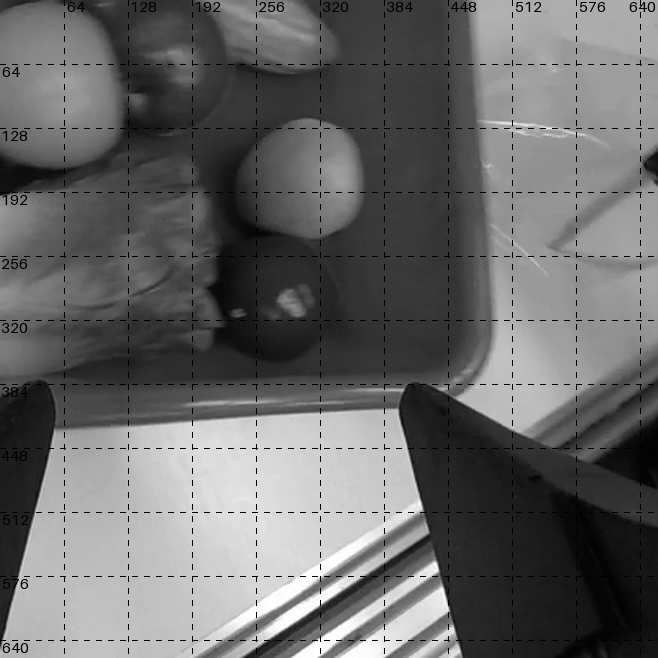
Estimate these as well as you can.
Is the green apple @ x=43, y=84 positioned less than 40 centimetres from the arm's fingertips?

Yep.

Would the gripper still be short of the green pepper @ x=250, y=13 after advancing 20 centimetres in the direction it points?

Yep.

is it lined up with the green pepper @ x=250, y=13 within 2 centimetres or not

Nope.

